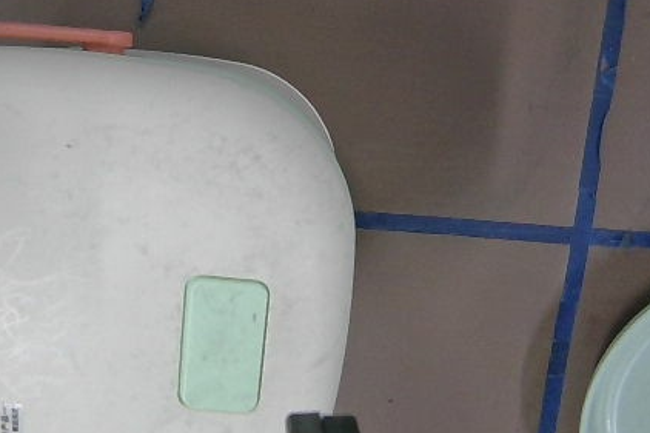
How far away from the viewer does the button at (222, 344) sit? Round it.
22 cm.
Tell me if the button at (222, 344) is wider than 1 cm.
Yep.
